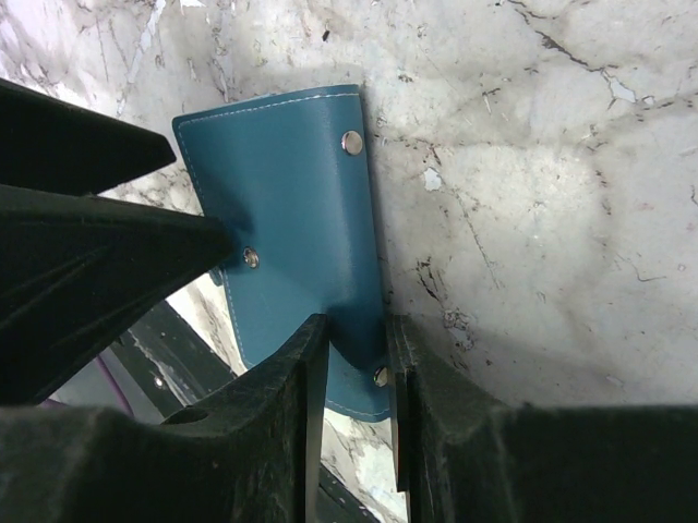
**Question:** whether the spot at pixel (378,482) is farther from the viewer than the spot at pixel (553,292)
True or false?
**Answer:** true

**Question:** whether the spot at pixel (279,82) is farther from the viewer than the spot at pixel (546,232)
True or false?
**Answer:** true

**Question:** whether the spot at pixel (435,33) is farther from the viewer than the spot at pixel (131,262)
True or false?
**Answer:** false

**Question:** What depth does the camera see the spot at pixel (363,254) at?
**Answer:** 13.9 centimetres

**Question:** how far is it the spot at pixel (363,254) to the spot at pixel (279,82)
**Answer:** 6.8 centimetres

